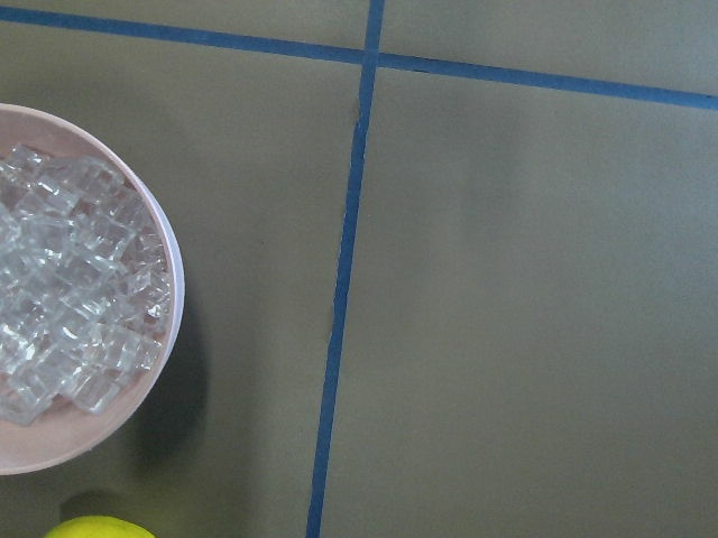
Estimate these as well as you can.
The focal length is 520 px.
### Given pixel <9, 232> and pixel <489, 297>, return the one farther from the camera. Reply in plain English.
Of pixel <9, 232> and pixel <489, 297>, the more distant from the viewpoint is pixel <489, 297>.

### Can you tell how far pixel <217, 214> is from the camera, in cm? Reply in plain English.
Pixel <217, 214> appears at a camera distance of 37.3 centimetres.

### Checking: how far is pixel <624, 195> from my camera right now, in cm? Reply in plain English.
Pixel <624, 195> sits 37.8 centimetres from the camera.

